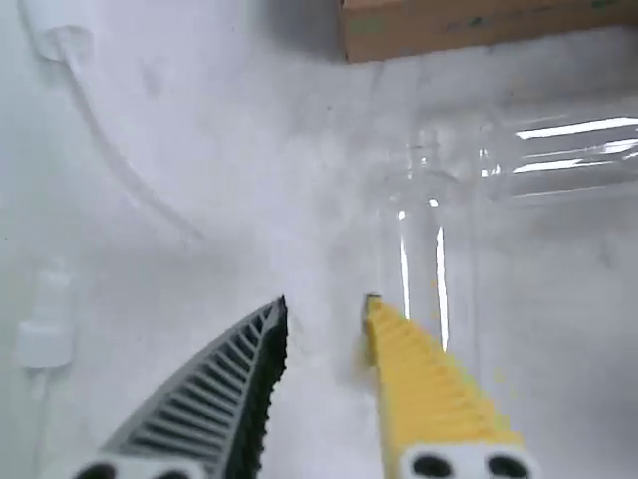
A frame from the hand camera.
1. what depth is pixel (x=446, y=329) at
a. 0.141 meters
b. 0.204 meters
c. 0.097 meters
b
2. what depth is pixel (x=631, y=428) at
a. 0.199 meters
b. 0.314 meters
a
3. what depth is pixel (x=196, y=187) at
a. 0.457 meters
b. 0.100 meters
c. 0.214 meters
c
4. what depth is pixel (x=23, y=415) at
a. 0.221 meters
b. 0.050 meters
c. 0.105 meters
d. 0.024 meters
a
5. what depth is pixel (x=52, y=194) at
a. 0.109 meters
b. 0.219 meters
b
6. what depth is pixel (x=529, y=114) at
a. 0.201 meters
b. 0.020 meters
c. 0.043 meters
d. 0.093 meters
a
